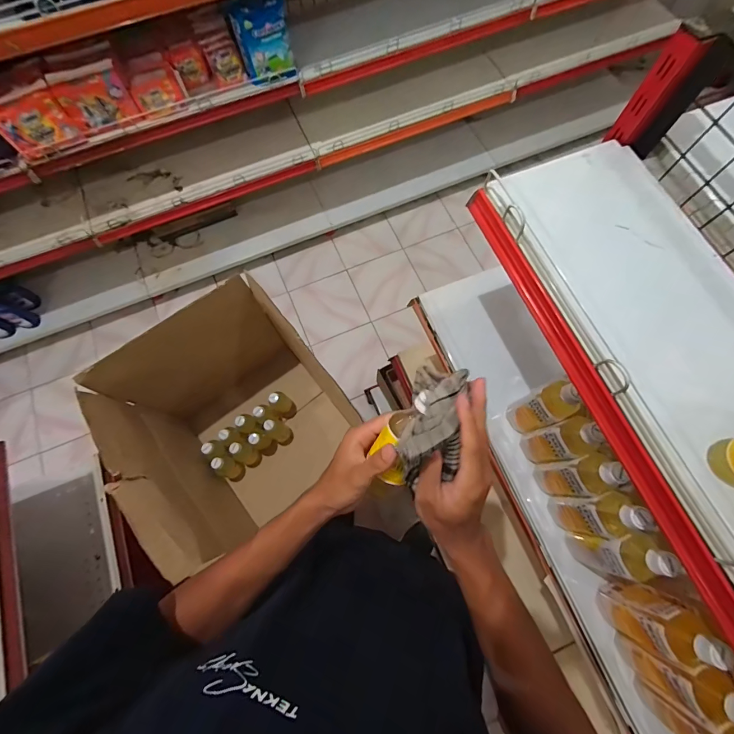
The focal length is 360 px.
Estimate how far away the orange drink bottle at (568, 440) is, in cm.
62.2
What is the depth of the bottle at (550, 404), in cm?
63.9
